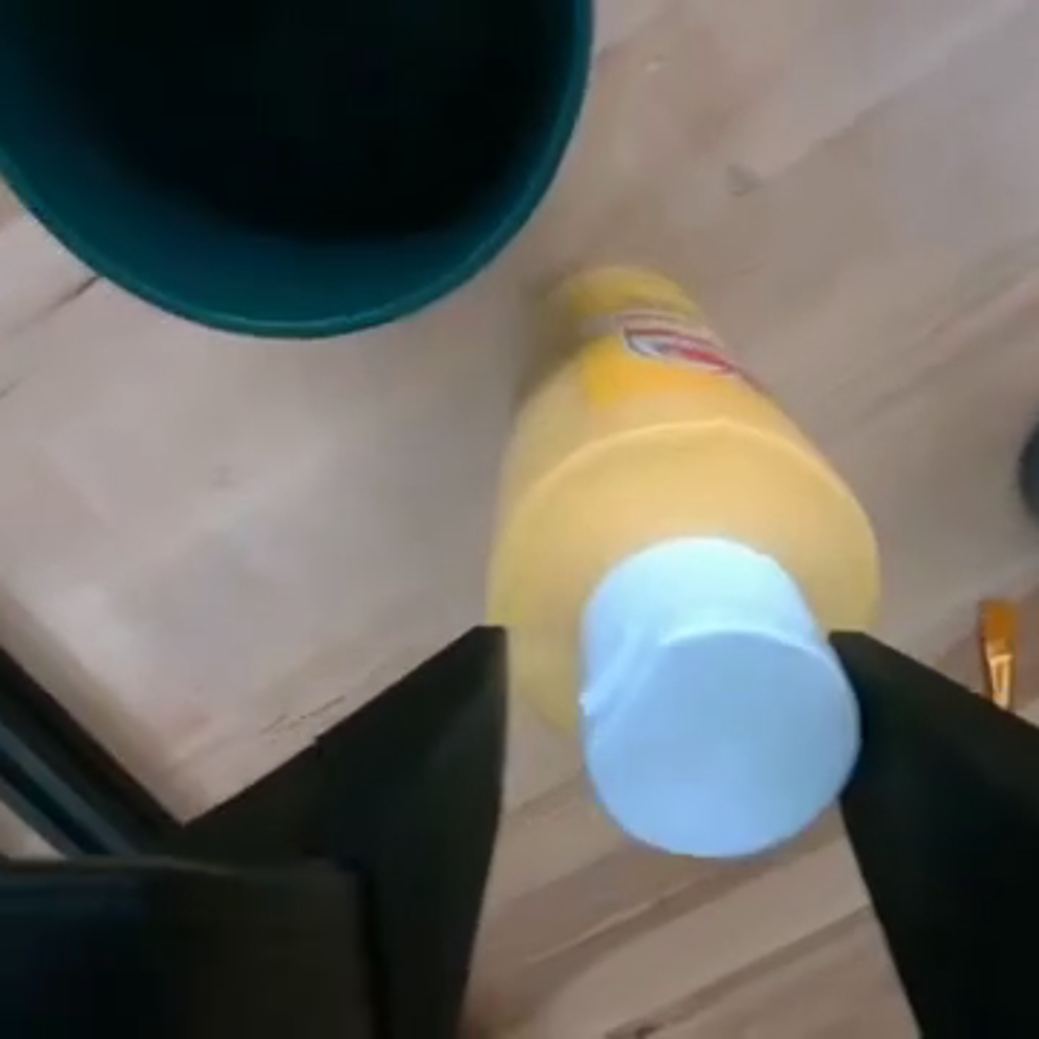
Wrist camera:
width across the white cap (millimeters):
26
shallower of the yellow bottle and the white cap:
white cap
